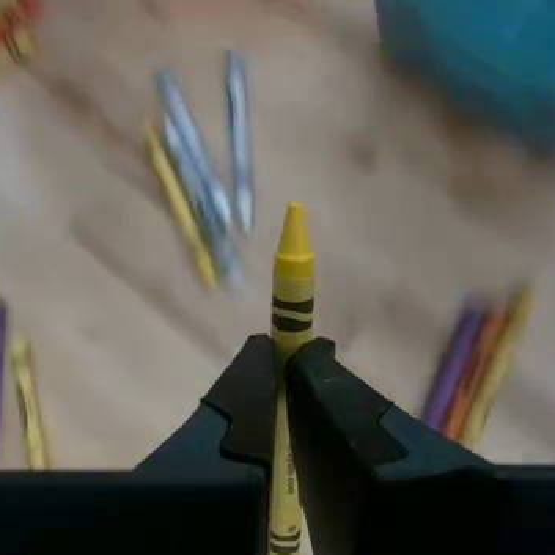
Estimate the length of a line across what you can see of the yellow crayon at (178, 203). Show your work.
Actual size: about 9.4 cm
Endpoints: (146, 123), (213, 288)
Apparent size = sqrt((213 - 146)^2 + (288 - 123)^2) = 178 px
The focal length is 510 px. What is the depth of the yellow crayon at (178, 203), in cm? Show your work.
Distance from the camera = focal length * actual size / apparent size = 510 * 9.4 / 178 = 26.9 cm
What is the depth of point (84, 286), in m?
0.274
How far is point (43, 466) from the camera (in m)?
0.267
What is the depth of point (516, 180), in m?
0.236
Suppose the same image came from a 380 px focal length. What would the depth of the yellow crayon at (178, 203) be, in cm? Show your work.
Distance from the camera = focal length * actual size / apparent size = 380 * 9.4 / 178 = 20.1 cm
